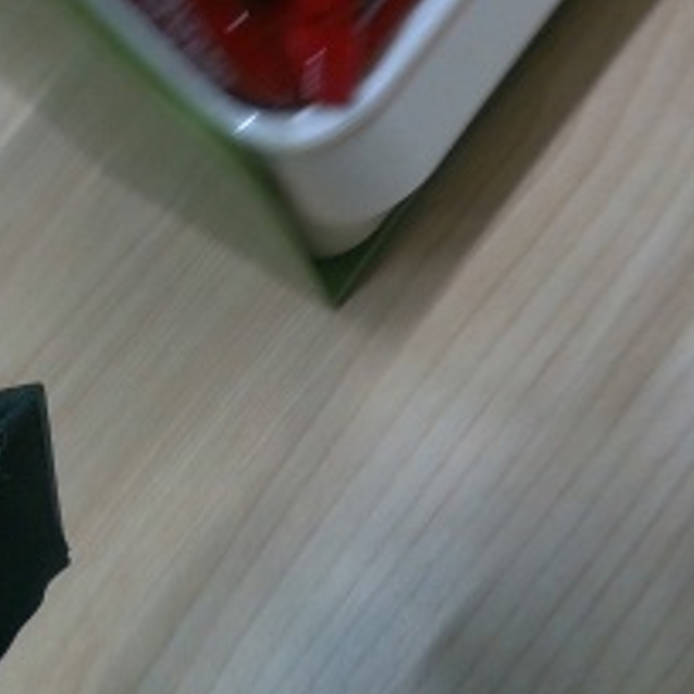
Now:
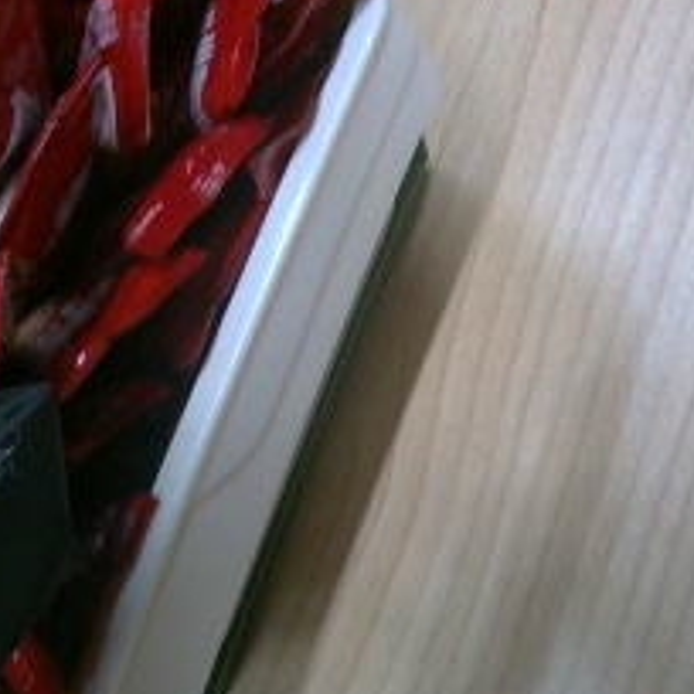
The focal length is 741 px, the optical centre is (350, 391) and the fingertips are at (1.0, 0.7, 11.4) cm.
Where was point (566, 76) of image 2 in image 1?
out of view
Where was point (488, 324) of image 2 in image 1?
out of view
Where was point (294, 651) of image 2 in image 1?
[434, 266]
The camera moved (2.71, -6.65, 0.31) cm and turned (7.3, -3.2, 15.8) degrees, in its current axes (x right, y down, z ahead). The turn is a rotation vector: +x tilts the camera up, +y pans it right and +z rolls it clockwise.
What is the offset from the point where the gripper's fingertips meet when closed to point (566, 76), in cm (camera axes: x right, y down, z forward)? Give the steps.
Match in image 1: out of view, so can't triangulate
Depth: about 16.8 cm
Right of the camera = (x - centre x) * depth / focal length = (566 - 350) * 16.8 / 741 = 4.9 cm
Down from the camera = (y - centre y) * depth / focal length = (76 - 391) * 16.8 / 741 = -7.1 cm
Offset = (right, down, depth) - fingertips = (4.9, -7.1, 16.8) - (1.0, 0.7, 11.4) = (3.9, -7.8, 5.4) cm
If I closed now, would that point be between the fingertips? no
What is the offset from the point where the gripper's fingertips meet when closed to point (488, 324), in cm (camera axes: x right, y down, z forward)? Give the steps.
Match in image 1: out of view, so can't triangulate
Depth: about 15.8 cm
Right of the camera = (x - centre x) * depth / focal length = (488 - 350) * 15.8 / 741 = 2.9 cm
Down from the camera = (y - centre y) * depth / focal length = (324 - 391) * 15.8 / 741 = -1.4 cm
Offset = (right, down, depth) - fingertips = (2.9, -1.4, 15.8) - (1.0, 0.7, 11.4) = (1.9, -2.1, 4.4) cm
If I closed now, would that point be between the fingertips? no
